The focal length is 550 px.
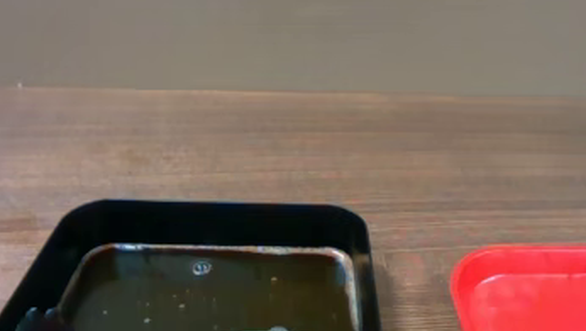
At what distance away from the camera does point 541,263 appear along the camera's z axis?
0.360 m

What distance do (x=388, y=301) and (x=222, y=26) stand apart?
14.22 inches

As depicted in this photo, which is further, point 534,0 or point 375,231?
point 534,0

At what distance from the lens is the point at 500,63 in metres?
0.612

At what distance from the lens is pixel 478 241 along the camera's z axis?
396 mm

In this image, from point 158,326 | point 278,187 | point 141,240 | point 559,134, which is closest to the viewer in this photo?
point 158,326

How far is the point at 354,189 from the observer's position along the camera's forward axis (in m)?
0.455

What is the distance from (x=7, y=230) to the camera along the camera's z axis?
0.406 metres

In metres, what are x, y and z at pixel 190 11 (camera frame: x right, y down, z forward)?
(-0.104, -0.160, 0.579)

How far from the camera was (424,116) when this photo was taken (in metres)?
0.578

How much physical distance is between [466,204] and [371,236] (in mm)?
93

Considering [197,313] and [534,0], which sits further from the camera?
[534,0]

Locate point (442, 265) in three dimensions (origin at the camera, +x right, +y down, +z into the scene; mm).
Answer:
(104, 69, 373)

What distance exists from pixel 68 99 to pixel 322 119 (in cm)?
26.4

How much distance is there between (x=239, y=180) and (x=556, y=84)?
1.341ft

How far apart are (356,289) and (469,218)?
0.431ft

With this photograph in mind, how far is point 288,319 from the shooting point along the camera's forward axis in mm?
325

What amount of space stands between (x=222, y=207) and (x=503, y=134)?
323mm

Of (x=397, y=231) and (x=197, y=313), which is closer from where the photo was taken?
(x=197, y=313)

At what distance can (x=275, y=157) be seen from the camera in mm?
498

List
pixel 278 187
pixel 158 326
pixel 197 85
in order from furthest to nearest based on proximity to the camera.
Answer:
pixel 197 85, pixel 278 187, pixel 158 326

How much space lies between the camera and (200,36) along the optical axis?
593 mm

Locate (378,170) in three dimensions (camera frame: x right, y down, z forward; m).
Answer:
(0.076, 0.004, 0.480)
